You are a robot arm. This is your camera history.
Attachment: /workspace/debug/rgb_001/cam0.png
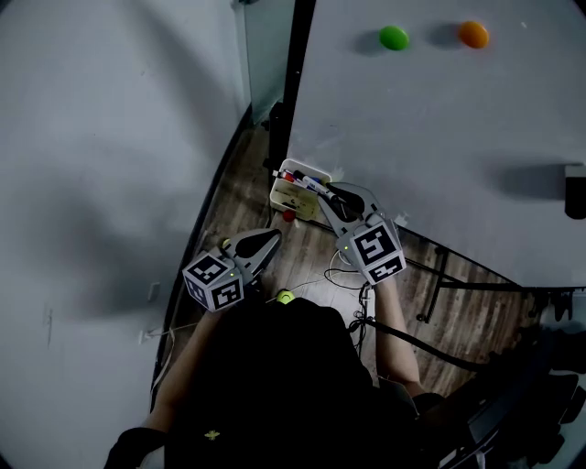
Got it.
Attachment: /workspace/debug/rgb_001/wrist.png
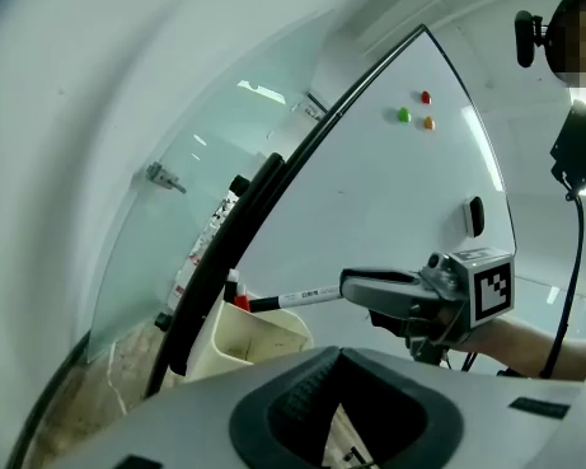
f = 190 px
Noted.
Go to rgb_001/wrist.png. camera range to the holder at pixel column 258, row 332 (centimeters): 20.3
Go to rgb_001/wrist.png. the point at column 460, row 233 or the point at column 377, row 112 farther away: point at column 460, row 233
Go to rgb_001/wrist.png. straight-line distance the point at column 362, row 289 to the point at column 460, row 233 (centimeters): 42.1
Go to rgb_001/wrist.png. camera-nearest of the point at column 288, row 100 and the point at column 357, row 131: point at column 357, row 131
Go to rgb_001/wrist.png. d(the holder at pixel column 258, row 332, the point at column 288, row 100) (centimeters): 181.8
